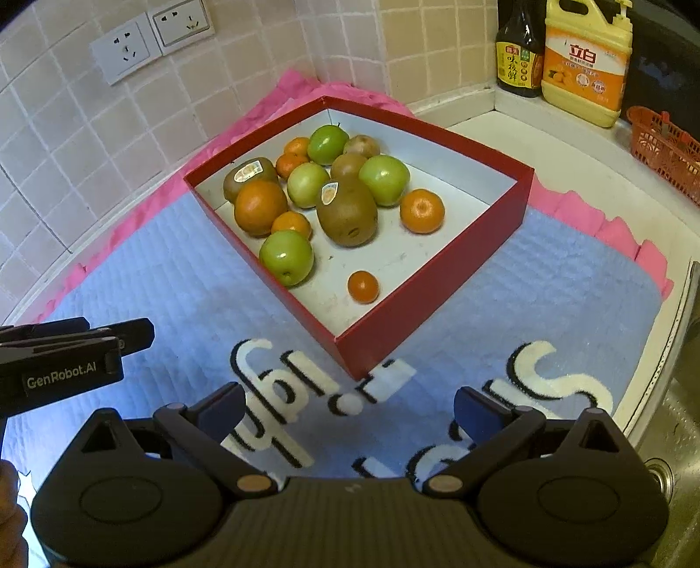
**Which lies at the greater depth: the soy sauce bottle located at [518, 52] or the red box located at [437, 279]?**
the soy sauce bottle

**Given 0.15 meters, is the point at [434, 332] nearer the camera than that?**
no

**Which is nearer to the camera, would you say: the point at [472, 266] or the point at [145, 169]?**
the point at [472, 266]

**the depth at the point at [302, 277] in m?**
roughly 0.269 meters

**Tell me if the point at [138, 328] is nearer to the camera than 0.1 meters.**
no

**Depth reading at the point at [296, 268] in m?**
roughly 0.261 meters

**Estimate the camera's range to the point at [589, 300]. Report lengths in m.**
roughly 0.215 meters

